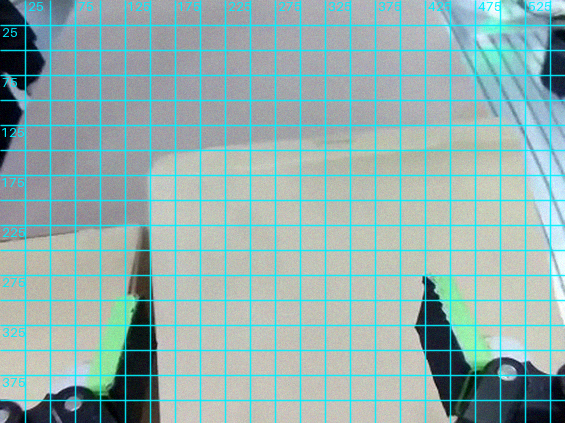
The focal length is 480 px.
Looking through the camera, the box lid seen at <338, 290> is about 11 inches away.
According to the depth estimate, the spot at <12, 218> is 20 inches from the camera.
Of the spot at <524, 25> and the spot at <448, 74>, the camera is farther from the spot at <524, 25>.
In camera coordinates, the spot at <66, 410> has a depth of 3 inches.
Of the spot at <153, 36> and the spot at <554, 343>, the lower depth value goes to the spot at <554, 343>.
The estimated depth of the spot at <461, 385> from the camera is 4 inches.
